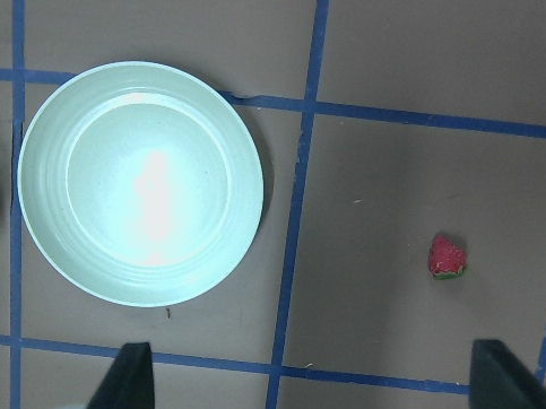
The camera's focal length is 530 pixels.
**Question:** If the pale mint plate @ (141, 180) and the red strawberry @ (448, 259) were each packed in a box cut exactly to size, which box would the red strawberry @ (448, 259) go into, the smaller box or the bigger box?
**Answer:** The smaller box

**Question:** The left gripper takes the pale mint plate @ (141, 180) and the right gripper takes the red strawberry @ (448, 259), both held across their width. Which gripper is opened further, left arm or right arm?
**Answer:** Left arm

